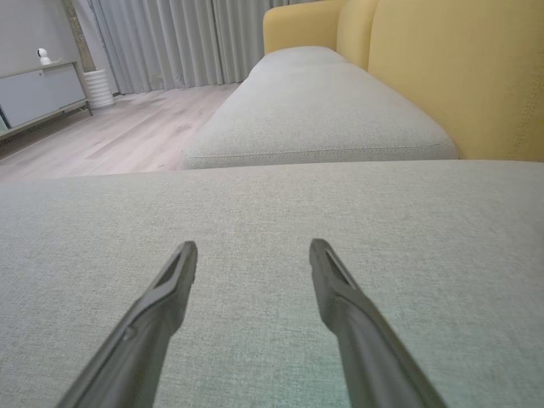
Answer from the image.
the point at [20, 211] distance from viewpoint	32 centimetres
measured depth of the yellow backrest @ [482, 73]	52 centimetres
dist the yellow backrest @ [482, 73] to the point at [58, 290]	69 centimetres
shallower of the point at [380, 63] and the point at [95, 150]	the point at [380, 63]
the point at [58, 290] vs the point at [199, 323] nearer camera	the point at [199, 323]
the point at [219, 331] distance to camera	16 centimetres
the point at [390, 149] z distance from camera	54 centimetres
